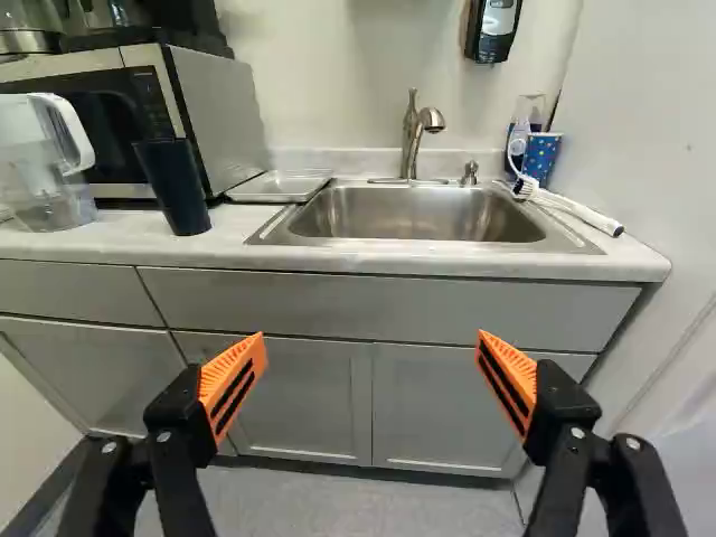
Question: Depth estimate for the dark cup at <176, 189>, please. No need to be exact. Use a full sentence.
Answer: As far as I can tell, the dark cup at <176, 189> is 17 inches from the camera.

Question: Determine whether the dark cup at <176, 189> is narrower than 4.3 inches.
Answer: Yes.

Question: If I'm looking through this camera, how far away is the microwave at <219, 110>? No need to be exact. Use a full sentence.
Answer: The microwave at <219, 110> lies at roughly 23 inches from the camera.

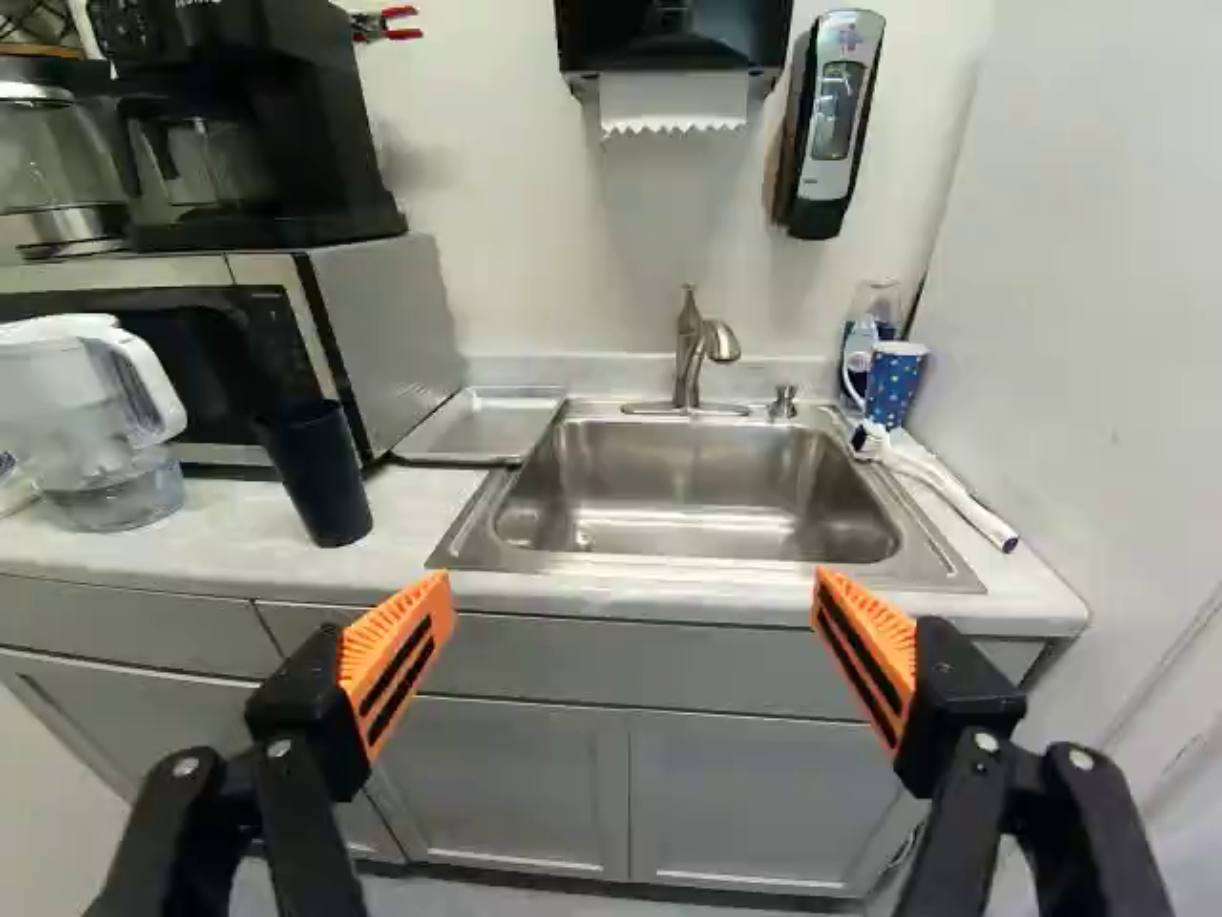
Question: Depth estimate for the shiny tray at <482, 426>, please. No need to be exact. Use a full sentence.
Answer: As far as I can tell, the shiny tray at <482, 426> is 31 inches from the camera.

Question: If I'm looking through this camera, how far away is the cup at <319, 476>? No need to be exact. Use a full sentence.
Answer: The cup at <319, 476> lies at roughly 19 inches from the camera.

